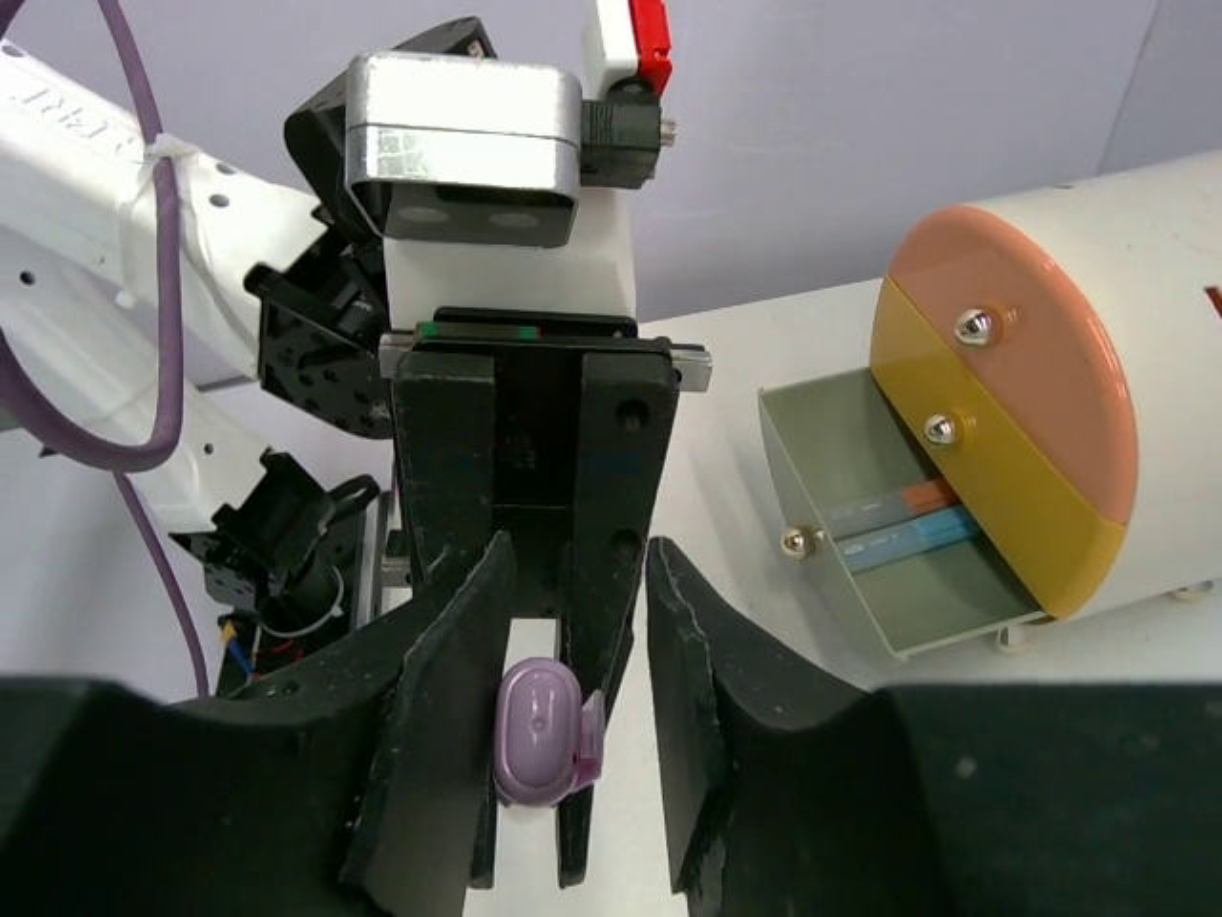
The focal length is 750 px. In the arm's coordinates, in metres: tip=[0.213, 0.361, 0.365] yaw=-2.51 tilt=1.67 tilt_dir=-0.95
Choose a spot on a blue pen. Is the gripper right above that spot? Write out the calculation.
Blue pen: at (936, 537)
Where the gripper would land: (603, 660)
Gap right in the picture ≈ 0.195 m
Gap up in the picture ≈ 0.231 m
Picture right, in the arm's axes = (cos(yaw), sin(yaw)) = (cos(-2.51), sin(-2.51)) = (-0.807, -0.590)
Picture up, in the arm's axes = (-sin(yaw), cos(yaw)) = (0.590, -0.807)
Move = gap right × picture right + gap up × picture up = 0.195 × (-0.807, -0.590) + 0.231 × (0.590, -0.807) = (-0.021, -0.301) m
New position = tip + move = (0.213, 0.361) + (-0.021, -0.301) = (0.192, 0.060) m
Length of the move = √((-0.021)² + (-0.301)²) = 0.302 m
Lined up (within 0.02 m)? 0.302 ≥ 0.02, so no
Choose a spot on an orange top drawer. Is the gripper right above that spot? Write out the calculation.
Orange top drawer: at (993, 287)
Where the gripper would land: (603, 660)
Gap right in the picture ≈ 0.186 m
Gap up in the picture ≈ 0.233 m
Picture right, in the arm's axes = (cos(yaw), sin(yaw)) = (cos(-2.51), sin(-2.51)) = (-0.807, -0.590)
Picture up, in the arm's axes = (-sin(yaw), cos(yaw)) = (0.590, -0.807)
Move = gap right × picture right + gap up × picture up = 0.186 × (-0.807, -0.590) + 0.233 × (0.590, -0.807) = (-0.013, -0.298) m
New position = tip + move = (0.213, 0.361) + (-0.013, -0.298) = (0.200, 0.063) m
Length of the move = √((-0.013)² + (-0.298)²) = 0.298 m
Lined up (within 0.02 m)? 0.298 ≥ 0.02, so no
